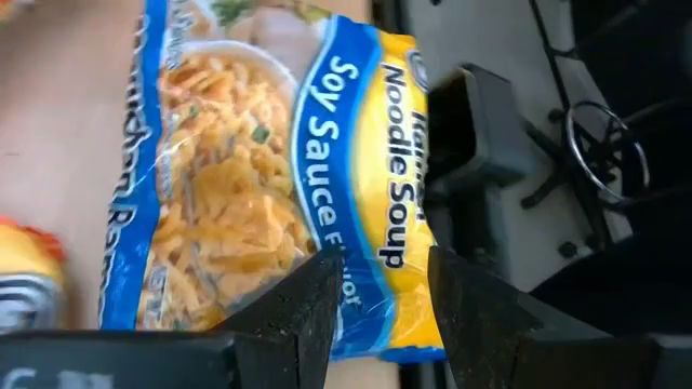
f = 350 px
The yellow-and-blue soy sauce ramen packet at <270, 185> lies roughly 4 cm from the fingertips.
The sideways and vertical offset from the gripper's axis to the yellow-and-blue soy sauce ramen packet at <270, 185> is 4 cm to the left and 2 cm up.
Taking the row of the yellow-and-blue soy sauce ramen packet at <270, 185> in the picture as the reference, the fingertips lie below it.
